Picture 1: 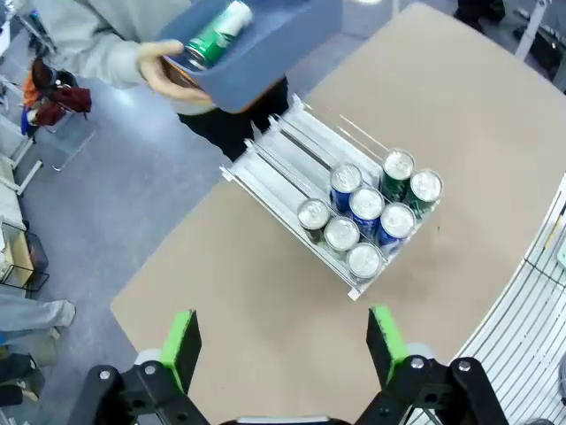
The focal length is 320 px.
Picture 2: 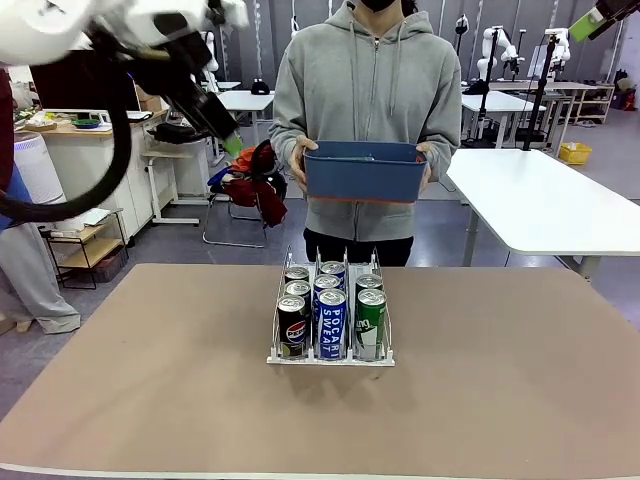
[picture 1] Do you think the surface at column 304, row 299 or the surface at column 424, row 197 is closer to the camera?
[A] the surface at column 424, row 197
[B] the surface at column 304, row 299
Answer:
[A] the surface at column 424, row 197
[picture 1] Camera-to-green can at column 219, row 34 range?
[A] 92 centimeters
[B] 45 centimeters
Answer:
[B] 45 centimeters
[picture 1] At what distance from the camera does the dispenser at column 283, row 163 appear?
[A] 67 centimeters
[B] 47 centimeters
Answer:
[A] 67 centimeters
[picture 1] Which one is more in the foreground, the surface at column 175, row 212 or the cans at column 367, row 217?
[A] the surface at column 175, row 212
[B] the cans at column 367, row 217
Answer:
[B] the cans at column 367, row 217
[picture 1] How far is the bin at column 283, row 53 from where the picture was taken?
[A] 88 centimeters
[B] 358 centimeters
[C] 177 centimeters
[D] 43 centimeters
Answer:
[D] 43 centimeters
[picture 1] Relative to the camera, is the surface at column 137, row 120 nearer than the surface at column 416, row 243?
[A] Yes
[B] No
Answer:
[B] No
